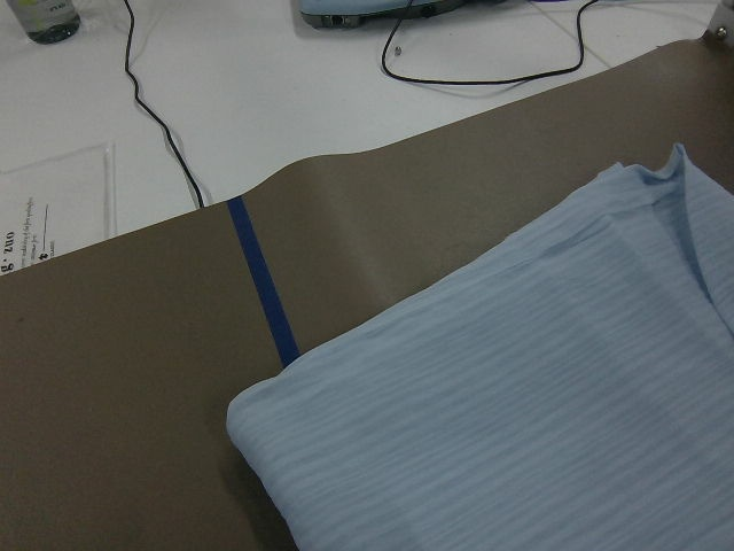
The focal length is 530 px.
Relative to the camera, the point at (647,401) sits at a depth of 24.2 cm.
From the lens, the point at (701,74) is about 37.1 cm away.
Between the point at (686,526) and the point at (279,332), the lens is nearest to the point at (686,526).
The distance from the point at (686,526) to the point at (276,271) is 22.6 cm.
The point at (276,271) sits 30.3 cm from the camera.
The point at (93,456) sits 24.9 cm from the camera.
The point at (582,292) appears at a camera distance of 27.8 cm.
